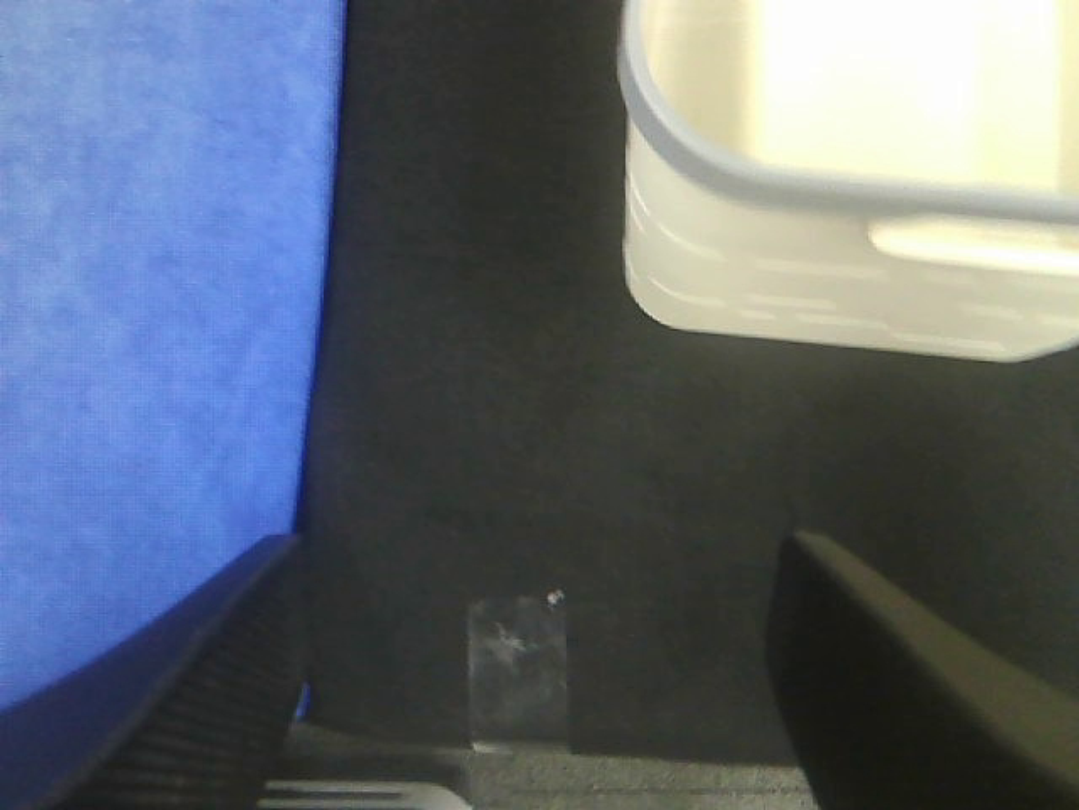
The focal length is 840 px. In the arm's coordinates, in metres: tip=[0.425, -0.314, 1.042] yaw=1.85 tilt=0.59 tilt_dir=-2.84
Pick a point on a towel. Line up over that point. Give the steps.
Towel: at (154, 304)
Spot straight below the gripper: (535, 577)
Error right in the image: about -0.196 m
Error up in the image: about 0.137 m
Image right, in the arm's axes = (cos(yaw), sin(yaw)) = (cos(1.85), sin(1.85)) = (-0.276, 0.961)
Image up, in the arm's axes = (-sin(yaw), cos(yaw)) = (-0.961, -0.276)
Move = error right * image right + error up * image up = -0.196 * (-0.276, 0.961) + 0.137 * (-0.961, -0.276) = (-0.078, -0.226) m
Goal = tip + move = (0.425, -0.314) + (-0.078, -0.226) = (0.347, -0.540) m
Distance to move = sqrt((-0.078)^2 + (-0.226)^2) = 0.239 m
Lined up already (within 0.02 m)? 0.239 >= 0.02, so no
